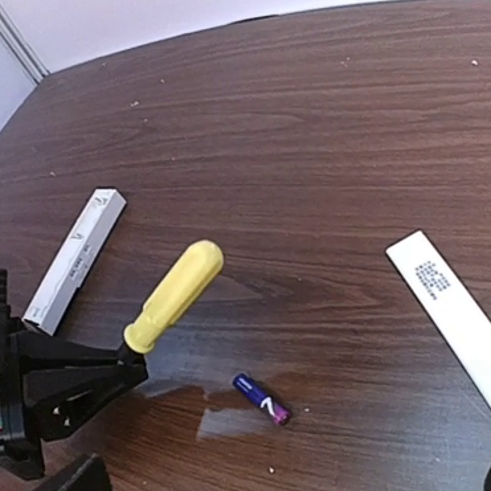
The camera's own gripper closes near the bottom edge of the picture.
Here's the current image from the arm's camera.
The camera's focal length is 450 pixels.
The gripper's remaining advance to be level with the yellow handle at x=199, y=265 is 12.7 cm.
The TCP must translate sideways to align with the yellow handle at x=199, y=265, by 4.6 cm to the left.
